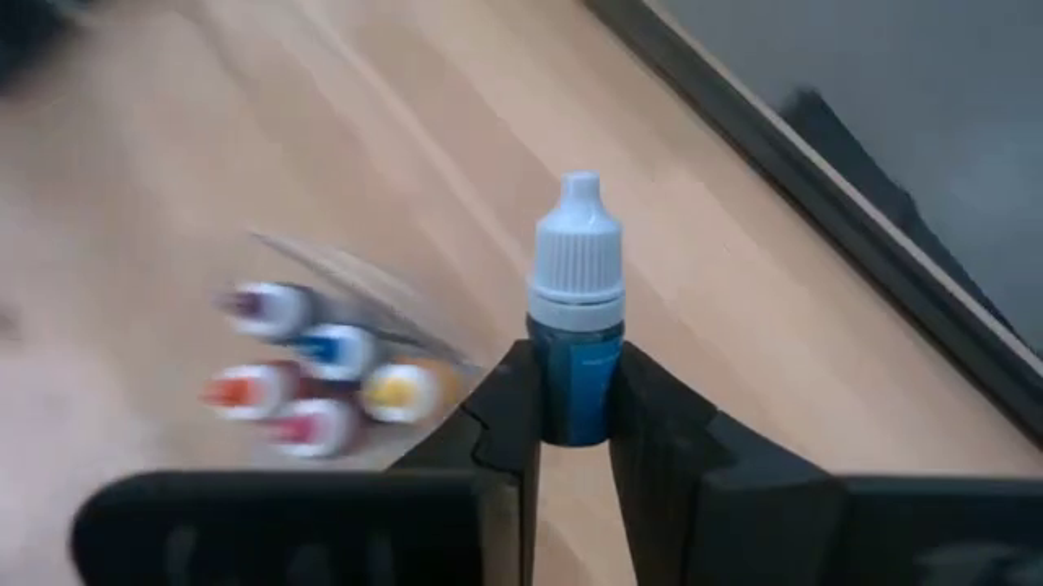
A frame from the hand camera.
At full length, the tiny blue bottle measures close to 1.9 inches.
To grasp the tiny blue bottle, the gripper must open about 0.7 inches.
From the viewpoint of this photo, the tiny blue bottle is 3.6 inches away.
